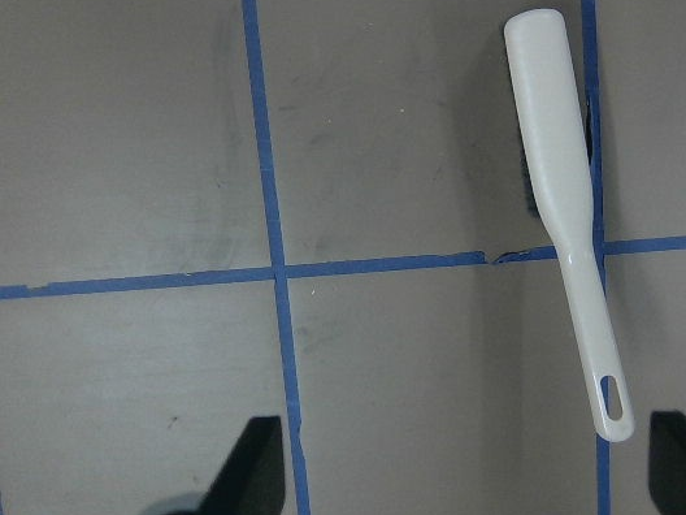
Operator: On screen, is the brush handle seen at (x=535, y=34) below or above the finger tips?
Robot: above
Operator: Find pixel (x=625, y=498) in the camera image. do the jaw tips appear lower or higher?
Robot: higher
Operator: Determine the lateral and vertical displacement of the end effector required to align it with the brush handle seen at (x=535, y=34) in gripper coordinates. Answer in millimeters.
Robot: right by 60, up by 147
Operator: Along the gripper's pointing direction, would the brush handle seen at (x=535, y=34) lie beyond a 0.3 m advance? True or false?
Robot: false
